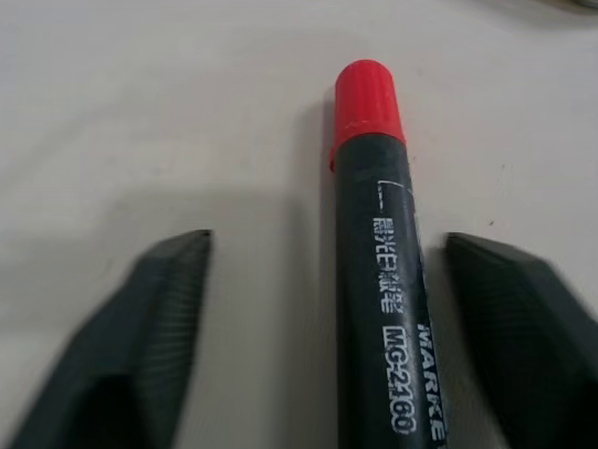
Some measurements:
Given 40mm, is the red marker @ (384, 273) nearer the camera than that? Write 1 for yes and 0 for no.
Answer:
0
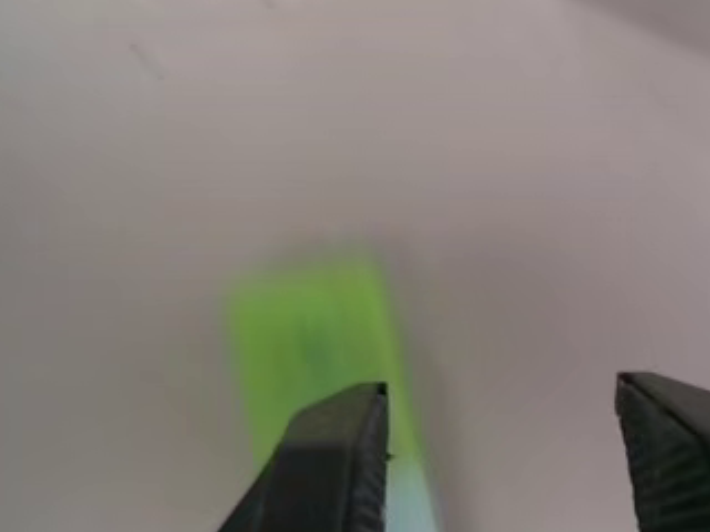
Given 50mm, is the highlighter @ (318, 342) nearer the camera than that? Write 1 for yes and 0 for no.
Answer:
0
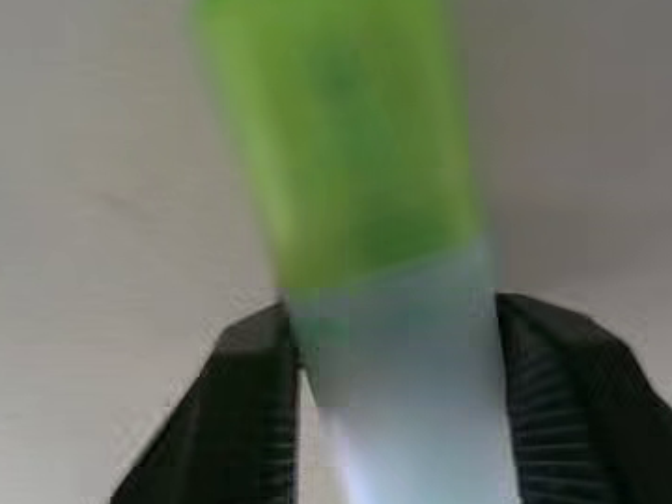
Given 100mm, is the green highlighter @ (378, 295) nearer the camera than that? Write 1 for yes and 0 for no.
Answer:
1
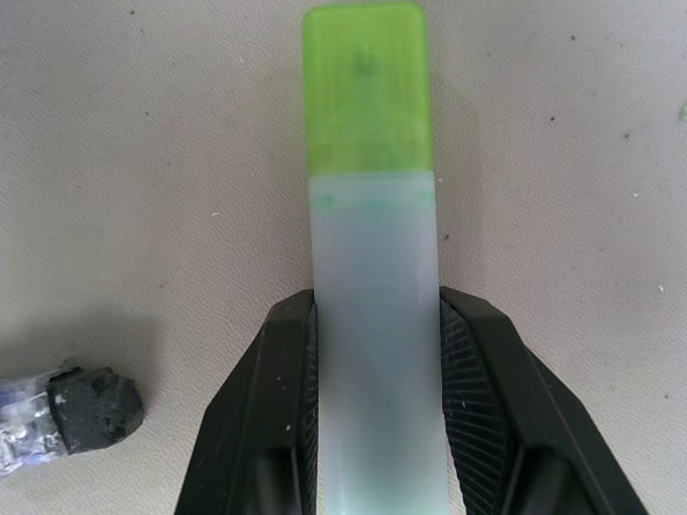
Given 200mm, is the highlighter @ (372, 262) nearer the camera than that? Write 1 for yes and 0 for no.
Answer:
1
